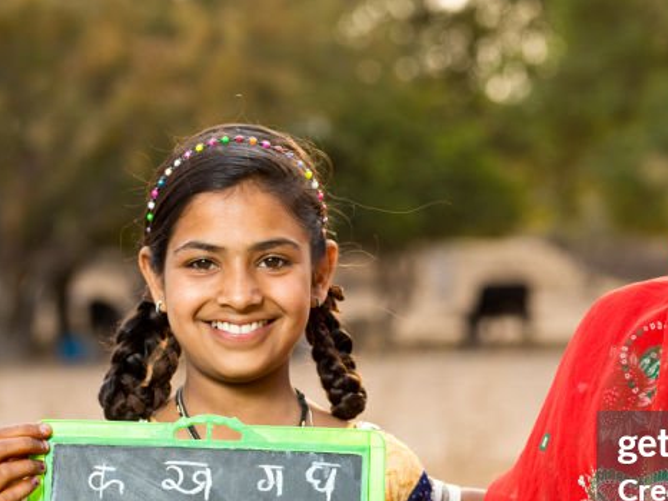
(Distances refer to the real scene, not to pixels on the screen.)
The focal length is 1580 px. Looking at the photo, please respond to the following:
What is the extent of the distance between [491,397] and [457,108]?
18.7 meters

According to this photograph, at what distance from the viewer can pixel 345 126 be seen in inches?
1059

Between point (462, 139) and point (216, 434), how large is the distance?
2483 cm

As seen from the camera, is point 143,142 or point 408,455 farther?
point 143,142

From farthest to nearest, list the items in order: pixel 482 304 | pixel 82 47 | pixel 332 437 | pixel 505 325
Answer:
1. pixel 505 325
2. pixel 482 304
3. pixel 82 47
4. pixel 332 437

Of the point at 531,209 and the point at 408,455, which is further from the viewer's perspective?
the point at 531,209

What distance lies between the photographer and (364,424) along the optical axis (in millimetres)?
3014

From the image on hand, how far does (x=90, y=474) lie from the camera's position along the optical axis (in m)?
2.85

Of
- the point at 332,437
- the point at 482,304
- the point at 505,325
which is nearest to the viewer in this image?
the point at 332,437

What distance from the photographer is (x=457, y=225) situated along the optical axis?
89.4 ft

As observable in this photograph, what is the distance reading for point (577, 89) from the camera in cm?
2905

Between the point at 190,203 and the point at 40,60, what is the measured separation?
17553 millimetres

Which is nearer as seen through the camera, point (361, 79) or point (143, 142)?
point (143, 142)

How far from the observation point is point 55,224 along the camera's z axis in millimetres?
21966

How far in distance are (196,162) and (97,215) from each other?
18.6 meters

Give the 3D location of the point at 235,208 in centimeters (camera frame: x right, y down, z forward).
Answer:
(-18, -8, 299)

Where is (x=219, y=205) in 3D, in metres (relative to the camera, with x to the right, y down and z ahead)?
(-0.21, -0.08, 2.99)

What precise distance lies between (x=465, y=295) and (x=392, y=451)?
45.7 meters

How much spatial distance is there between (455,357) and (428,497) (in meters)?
20.5

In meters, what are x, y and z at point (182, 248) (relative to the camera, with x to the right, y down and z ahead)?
(-0.28, 0.00, 3.00)

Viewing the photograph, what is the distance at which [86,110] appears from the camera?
19854 millimetres

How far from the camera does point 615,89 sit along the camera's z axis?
28.2 metres

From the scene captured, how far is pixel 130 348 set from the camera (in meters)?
3.29
